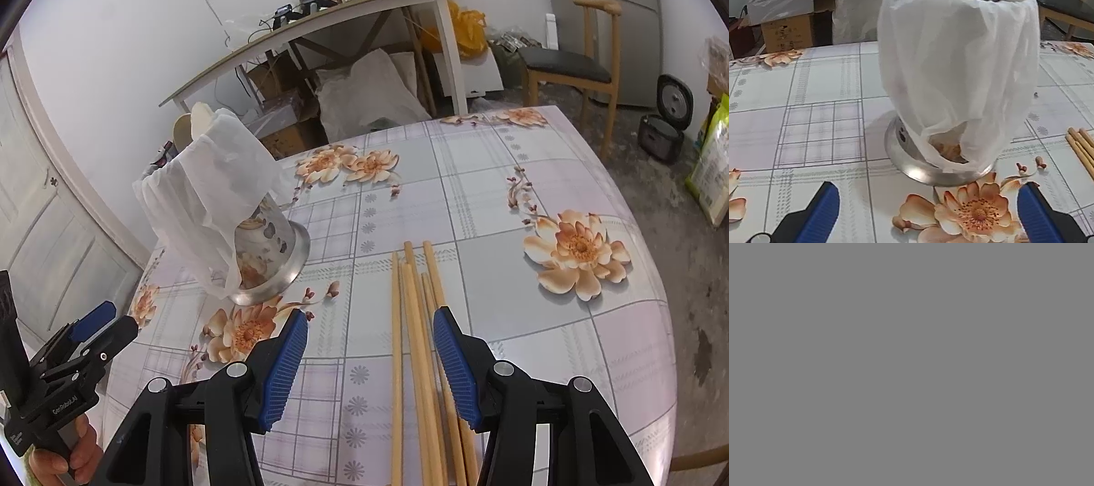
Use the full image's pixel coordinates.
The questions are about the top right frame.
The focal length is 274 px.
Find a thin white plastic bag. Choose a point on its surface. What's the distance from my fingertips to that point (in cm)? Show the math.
Where the fingertips would meet: at (924, 189), depth ≈ 13.1 cm
Thin white plastic bag: at (961, 59), depth ≈ 16.2 cm
Forward = object depth − fingertip depth = 16.2 − 13.1 = 3.1 cm
Right of the fingertips ≈ 2.2 cm
Down from the fingertips ≈ -7.0 cm
Distance = √(forward² + right² + down²) = √(3.1² + 2.2² + (-7.0)²) = 8.0 cm
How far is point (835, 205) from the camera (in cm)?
10.7
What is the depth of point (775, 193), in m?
0.22
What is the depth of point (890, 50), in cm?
18.0
